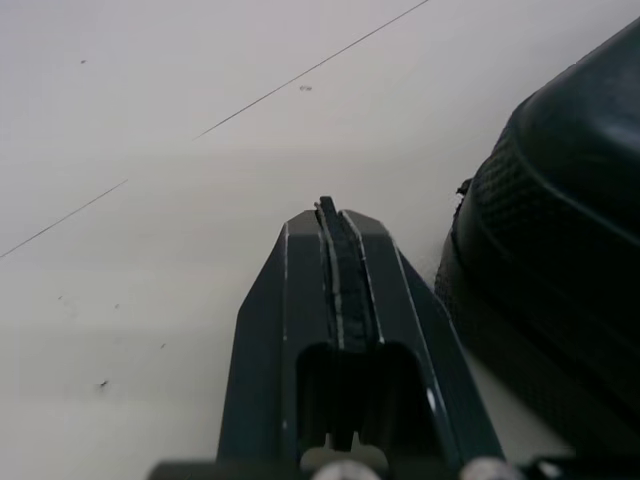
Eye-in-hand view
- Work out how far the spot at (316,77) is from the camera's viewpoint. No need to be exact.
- About 16 centimeters.
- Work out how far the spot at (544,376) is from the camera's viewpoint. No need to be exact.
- About 7 centimeters.
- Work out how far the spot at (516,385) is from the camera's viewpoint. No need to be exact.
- About 8 centimeters.
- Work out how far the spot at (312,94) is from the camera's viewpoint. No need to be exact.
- About 15 centimeters.
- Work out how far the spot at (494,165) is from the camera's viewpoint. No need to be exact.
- About 7 centimeters.
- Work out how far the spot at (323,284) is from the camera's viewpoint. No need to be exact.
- About 6 centimeters.
